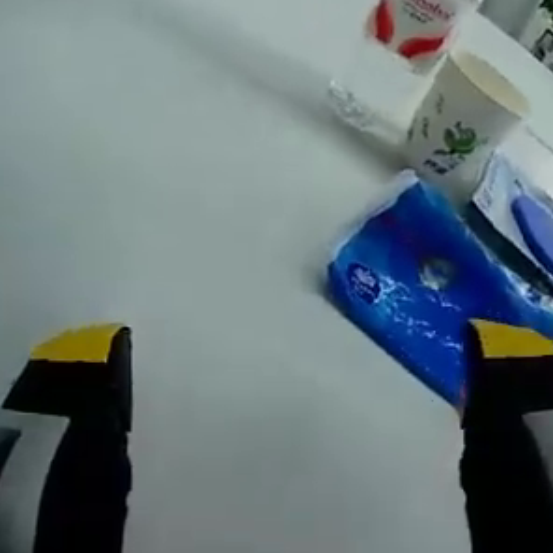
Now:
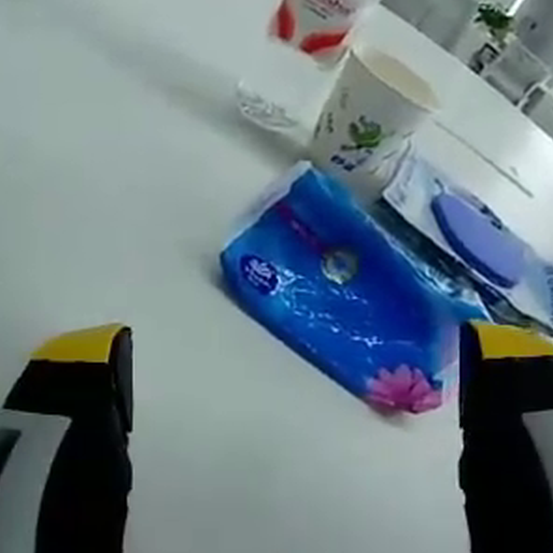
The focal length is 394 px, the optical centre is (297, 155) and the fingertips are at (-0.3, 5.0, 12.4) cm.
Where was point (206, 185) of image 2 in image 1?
[306, 190]
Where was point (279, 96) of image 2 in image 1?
[372, 96]
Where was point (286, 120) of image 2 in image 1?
[379, 120]
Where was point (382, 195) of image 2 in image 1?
[471, 199]
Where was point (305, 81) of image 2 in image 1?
[400, 83]
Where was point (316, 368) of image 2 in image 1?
[411, 373]
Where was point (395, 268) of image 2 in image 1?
[486, 274]
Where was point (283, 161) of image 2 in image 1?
[377, 163]
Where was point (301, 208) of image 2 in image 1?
[405, 218]
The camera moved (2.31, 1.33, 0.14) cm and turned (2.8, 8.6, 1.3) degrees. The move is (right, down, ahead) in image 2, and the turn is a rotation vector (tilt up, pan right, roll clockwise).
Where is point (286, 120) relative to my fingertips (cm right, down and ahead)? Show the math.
Same point in image 1: (379, 120)
Lens distortion: small
With the camera's turn undone = (379, 120) rotated by (-2.8, -8.6, -1.3) degrees = (318, 139)
Parallax in x = 318 - 286 = 32 px
Pixels from centre = 318 - 297 = 21 px
Depth = (focal length * move right - pixels from centre * move ahead) / parallax = (394 * 2.31 - 21 * 0.14) / 32 = (910.14 - 2.94) / 32 = 907.2 / 32 = 28.4 cm
Right of the camera = (x - centre x) * depth / focal length = (286 - 297) * 28.4 / 394 = -0.8 cm
Down from the camera = (y - centre y) * depth / focal length = (120 - 155) * 28.4 / 394 = -2.5 cm
Offset = (right, down, depth) - fingertips = (-0.8, -2.5, 28.4) - (-0.3, 5.0, 12.4) = (-0.5, -7.5, 16.0) cm
If I closed now, would that point be between the fingertips? no
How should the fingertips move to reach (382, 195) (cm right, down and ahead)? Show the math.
Same point in image 1: (471, 199)
Lens distortion: too large to triangulate
Estimated depth: about 27.7 cm
Right of the camera: about 6.1 cm
Down from the camera: about 2.9 cm
Offset = (right, down, depth) - fingertips = (6.1, 2.9, 27.7) - (-0.3, 5.0, 12.4) = (6.4, -2.1, 15.3) cm
If I closed now, would that point be between the fingertips? no
